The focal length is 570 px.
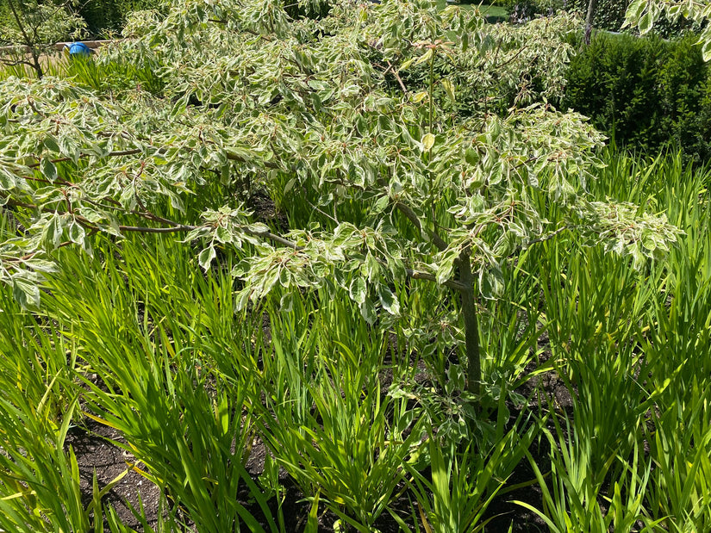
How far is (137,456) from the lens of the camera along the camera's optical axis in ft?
5.75

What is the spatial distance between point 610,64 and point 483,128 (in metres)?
3.31

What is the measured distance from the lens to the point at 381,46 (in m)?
2.55

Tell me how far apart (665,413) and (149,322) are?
2255mm

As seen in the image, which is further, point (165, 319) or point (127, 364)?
point (165, 319)

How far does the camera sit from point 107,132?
1823mm

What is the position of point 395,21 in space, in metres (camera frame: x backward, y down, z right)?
(-1.61, -0.69, 0.11)

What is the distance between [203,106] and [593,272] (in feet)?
5.69

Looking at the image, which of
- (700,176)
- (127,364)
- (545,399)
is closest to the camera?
(127,364)

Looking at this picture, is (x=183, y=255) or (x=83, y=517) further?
(x=183, y=255)

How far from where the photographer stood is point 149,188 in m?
1.63

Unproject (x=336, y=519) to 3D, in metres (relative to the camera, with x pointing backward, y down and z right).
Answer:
(-1.85, 0.82, -0.06)

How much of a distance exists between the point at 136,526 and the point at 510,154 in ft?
5.38

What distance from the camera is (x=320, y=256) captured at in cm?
145

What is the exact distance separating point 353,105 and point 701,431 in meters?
1.44

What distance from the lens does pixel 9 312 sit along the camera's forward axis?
221cm

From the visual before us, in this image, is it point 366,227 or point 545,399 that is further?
point 545,399

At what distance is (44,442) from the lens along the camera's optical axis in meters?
1.68

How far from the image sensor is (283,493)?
190 centimetres

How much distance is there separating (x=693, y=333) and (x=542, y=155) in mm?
844

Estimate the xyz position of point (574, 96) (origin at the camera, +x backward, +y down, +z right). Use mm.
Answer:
(-4750, -1417, 1827)

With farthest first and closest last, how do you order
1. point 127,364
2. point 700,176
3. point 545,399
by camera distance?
point 700,176
point 545,399
point 127,364

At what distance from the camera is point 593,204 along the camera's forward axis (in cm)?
188
